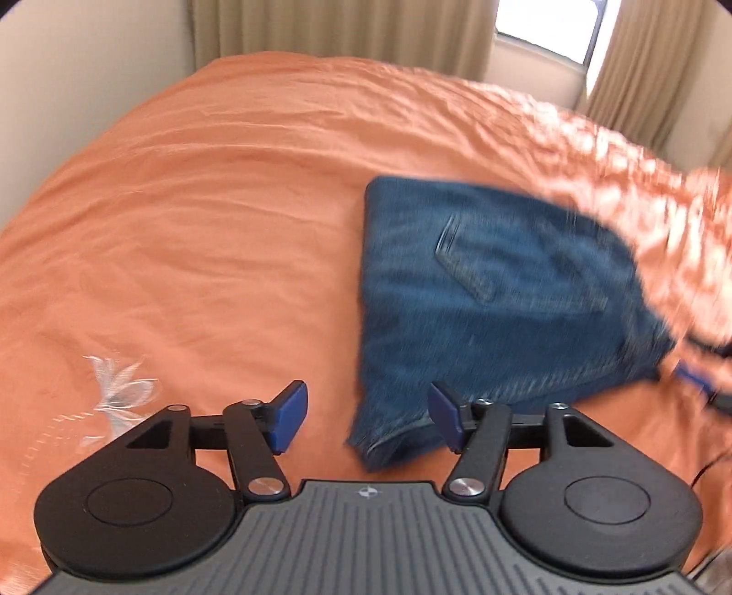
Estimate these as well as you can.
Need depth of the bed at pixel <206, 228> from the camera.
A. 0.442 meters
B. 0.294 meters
B
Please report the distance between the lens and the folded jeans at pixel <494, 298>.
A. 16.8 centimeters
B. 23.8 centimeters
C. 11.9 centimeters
B
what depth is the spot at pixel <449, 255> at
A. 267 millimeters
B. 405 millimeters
A
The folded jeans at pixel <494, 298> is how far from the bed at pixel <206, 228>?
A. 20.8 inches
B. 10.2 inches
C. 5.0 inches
B
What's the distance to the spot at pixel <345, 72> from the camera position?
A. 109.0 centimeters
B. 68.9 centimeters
B
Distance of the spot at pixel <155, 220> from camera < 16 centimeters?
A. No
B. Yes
A
